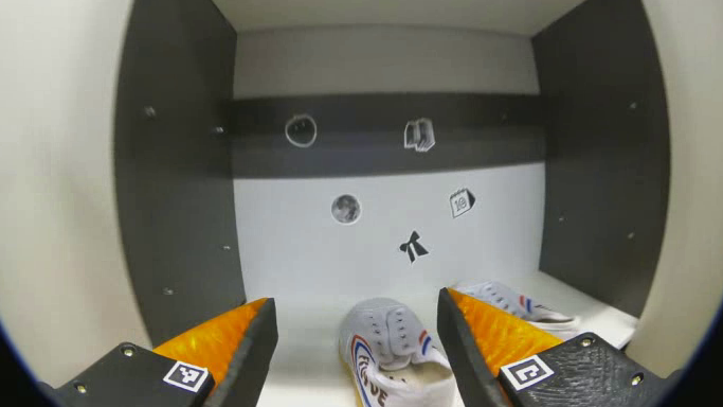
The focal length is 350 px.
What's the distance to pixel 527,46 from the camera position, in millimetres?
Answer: 436 mm
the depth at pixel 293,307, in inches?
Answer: 17.6 in
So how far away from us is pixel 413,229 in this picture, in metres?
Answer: 0.480 m
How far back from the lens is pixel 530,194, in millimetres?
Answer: 476 mm
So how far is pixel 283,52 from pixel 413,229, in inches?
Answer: 13.1 in
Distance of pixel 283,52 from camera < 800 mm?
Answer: Yep
